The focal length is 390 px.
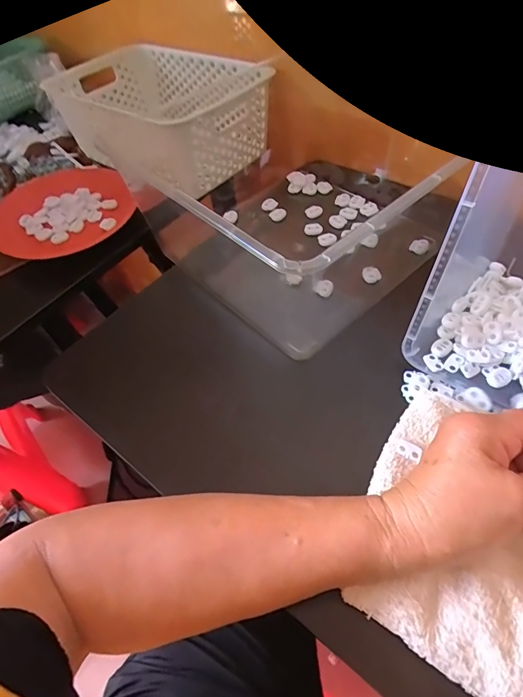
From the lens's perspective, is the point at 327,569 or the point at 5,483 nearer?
the point at 327,569

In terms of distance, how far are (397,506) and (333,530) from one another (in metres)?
0.041

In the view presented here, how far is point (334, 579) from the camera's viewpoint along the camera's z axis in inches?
9.03

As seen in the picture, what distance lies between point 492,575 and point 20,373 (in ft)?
2.531

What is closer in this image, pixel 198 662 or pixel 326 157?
pixel 198 662

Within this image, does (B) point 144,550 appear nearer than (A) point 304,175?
Yes

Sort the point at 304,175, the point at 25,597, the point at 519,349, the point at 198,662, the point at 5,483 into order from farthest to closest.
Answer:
the point at 5,483, the point at 304,175, the point at 198,662, the point at 519,349, the point at 25,597

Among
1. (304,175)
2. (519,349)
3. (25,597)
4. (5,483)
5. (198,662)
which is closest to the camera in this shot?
(25,597)

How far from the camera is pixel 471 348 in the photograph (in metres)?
0.346

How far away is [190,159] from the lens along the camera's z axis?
0.517 metres

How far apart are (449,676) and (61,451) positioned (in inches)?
46.91

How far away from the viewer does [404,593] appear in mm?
241

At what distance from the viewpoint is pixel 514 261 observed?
0.389 m

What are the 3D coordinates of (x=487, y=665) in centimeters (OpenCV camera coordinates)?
(12.6, 17.7, 21.8)

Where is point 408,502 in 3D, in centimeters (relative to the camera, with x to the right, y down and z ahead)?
(8.7, 9.1, 23.0)

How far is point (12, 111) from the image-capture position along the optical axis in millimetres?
846

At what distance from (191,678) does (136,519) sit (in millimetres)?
247

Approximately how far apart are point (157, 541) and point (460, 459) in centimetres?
18.7

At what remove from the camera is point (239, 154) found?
572 mm

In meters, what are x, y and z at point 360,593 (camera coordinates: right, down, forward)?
(0.063, 0.156, 0.249)

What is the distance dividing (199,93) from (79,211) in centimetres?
31.4

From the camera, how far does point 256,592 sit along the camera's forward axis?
0.225 metres

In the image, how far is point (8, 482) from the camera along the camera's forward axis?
39.20 inches
